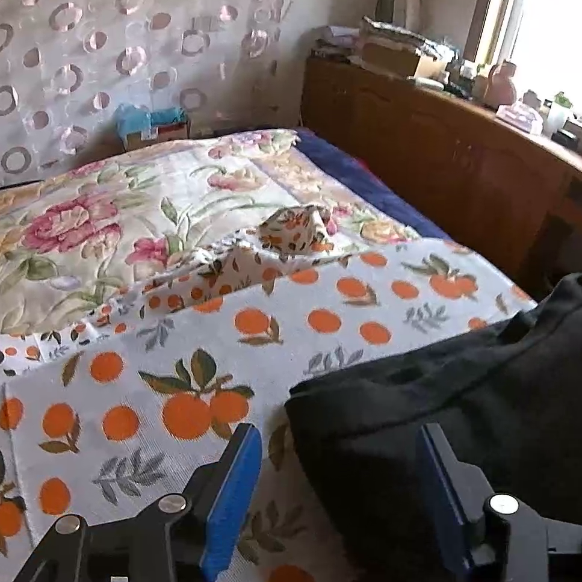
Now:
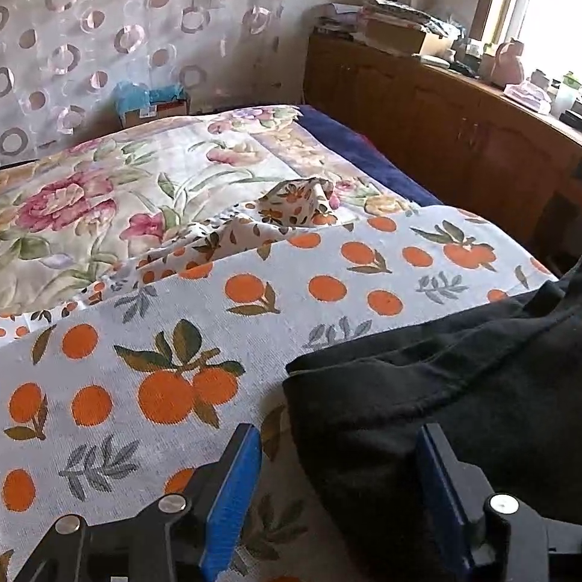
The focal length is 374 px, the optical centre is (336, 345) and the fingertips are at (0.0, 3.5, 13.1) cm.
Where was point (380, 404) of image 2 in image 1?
[369, 419]
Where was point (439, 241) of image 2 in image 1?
[425, 273]
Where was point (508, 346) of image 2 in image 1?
[482, 371]
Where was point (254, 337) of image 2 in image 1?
[262, 364]
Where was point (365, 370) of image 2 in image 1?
[356, 390]
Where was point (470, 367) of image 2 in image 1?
[448, 388]
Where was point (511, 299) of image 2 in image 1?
[489, 327]
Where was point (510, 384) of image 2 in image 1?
[485, 403]
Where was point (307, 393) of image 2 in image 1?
[307, 411]
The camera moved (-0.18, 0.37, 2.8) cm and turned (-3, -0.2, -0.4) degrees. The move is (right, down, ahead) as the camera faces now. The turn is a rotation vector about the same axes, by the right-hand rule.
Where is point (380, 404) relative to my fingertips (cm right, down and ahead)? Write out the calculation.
Same point in image 1: (369, 419)
Lens distortion: too large to triangulate
Depth ~ 13.3 cm
Right of the camera = (x - centre x) * depth / focal length = (380 - 336) * 13.3 / 374 = 1.6 cm
Down from the camera = (y - centre y) * depth / focal length = (404 - 345) * 13.3 / 374 = 2.1 cm
From the fingertips = (right, down, depth) - fingertips = (1.6, 2.1, 13.3) - (0.0, 3.5, 13.1) = (1.6, -1.4, 0.2) cm
If I closed now, would that point be between the fingertips? maybe
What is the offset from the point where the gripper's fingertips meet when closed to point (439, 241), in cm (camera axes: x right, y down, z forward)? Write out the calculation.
Same point in image 1: (425, 273)
Lens distortion: too large to triangulate
Depth ~ 24.5 cm
Right of the camera ~ 7.1 cm
Down from the camera ~ -7.2 cm
From the fingertips = (right, down, depth) - fingertips = (7.1, -7.2, 24.5) - (0.0, 3.5, 13.1) = (7.1, -10.7, 11.4) cm
If I closed now, would that point be between the fingertips? no
